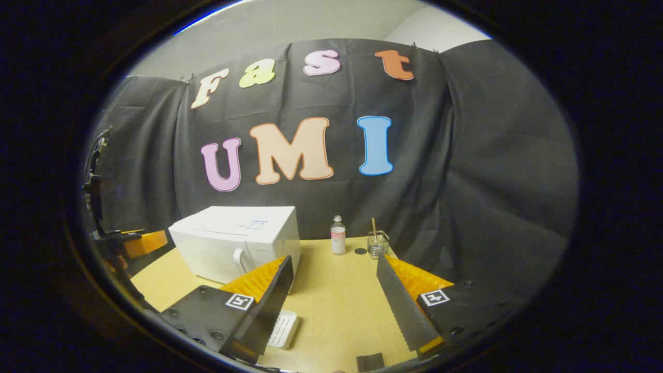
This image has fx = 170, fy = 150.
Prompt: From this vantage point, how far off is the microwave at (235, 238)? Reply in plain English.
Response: From the lens, the microwave at (235, 238) is about 36.9 centimeters away.

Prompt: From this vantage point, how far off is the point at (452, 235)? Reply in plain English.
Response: From the lens, the point at (452, 235) is about 65.5 centimeters away.

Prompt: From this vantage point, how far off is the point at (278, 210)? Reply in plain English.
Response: From the lens, the point at (278, 210) is about 59.6 centimeters away.

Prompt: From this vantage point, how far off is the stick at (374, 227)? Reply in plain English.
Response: From the lens, the stick at (374, 227) is about 68.4 centimeters away.

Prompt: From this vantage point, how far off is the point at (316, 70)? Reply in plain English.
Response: From the lens, the point at (316, 70) is about 59.6 centimeters away.

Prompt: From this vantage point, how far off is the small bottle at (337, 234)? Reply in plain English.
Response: From the lens, the small bottle at (337, 234) is about 65.5 centimeters away.

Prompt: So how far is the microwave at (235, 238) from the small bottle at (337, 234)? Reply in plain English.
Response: The distance from the microwave at (235, 238) to the small bottle at (337, 234) is 40.7 centimeters.

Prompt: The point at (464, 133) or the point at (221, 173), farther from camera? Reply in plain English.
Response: Of the point at (464, 133) and the point at (221, 173), the camera is farther from the point at (221, 173).

